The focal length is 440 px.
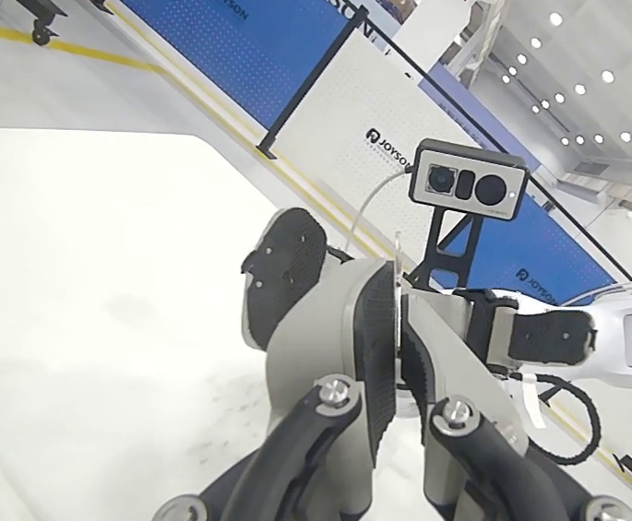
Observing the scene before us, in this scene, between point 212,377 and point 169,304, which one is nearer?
point 212,377

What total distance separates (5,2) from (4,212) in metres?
2.611

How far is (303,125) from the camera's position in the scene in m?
3.214

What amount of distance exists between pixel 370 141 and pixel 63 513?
3.080 meters

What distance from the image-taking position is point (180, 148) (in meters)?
0.668

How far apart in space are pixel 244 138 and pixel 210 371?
305.8 cm

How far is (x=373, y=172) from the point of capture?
10.444 feet

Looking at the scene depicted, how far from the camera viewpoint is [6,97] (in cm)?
177.4

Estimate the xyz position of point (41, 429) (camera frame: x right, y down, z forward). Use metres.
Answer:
(-0.151, 0.094, 0.262)

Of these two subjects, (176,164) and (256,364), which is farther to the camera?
(176,164)

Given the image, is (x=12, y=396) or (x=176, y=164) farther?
(x=176, y=164)

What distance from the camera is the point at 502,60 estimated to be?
22.248 ft

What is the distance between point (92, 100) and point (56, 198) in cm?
204.2

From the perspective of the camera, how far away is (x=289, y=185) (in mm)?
3183

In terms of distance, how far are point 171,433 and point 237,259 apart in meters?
0.261

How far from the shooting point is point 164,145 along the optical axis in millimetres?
641

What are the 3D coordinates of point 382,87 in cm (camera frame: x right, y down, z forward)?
(44.1, -115.0, 299.4)

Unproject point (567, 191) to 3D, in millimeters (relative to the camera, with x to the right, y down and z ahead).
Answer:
(3986, -1146, 6538)

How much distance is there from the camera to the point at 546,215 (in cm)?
291.4

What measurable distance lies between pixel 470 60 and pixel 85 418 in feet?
25.642

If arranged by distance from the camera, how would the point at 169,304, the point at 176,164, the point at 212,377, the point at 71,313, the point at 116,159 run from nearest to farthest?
the point at 71,313, the point at 212,377, the point at 169,304, the point at 116,159, the point at 176,164

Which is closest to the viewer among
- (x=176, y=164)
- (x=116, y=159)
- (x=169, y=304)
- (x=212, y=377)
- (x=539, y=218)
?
(x=212, y=377)

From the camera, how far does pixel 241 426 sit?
0.348m
